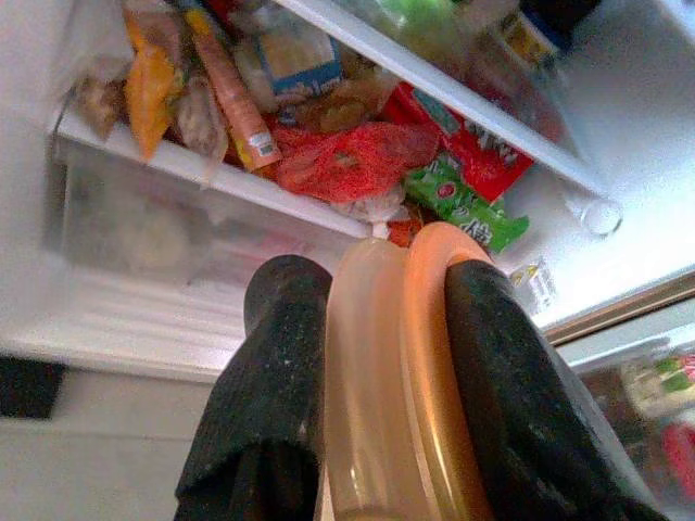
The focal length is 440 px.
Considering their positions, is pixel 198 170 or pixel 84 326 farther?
pixel 84 326

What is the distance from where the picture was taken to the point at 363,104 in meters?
0.475

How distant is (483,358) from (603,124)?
0.584 meters

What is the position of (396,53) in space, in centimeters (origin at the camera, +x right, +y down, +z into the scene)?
(3.4, -15.8, 34.0)

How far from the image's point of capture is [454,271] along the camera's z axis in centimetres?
8.7

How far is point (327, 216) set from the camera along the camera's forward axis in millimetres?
506

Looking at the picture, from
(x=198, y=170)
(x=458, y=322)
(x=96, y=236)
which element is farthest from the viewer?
(x=96, y=236)

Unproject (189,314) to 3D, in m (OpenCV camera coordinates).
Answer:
(-0.249, 0.086, 0.670)

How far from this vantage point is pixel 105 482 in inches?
23.44

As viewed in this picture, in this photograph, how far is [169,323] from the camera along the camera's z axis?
64.9 cm

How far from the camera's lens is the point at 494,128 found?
39.3 centimetres

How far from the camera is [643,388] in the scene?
0.409 m

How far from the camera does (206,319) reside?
2.238 feet

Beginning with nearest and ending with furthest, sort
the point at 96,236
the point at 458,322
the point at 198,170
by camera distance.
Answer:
1. the point at 458,322
2. the point at 198,170
3. the point at 96,236

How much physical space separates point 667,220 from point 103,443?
2.497ft

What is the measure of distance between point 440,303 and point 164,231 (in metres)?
0.535

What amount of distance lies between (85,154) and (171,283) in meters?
0.262

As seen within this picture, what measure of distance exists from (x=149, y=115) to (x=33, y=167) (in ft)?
0.345

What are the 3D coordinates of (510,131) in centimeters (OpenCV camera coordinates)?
(14.5, -11.5, 40.2)

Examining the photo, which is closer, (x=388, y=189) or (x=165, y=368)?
(x=388, y=189)

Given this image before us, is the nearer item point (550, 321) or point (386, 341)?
point (386, 341)

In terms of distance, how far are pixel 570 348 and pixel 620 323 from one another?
2.45 inches

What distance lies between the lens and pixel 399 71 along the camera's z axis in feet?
1.102
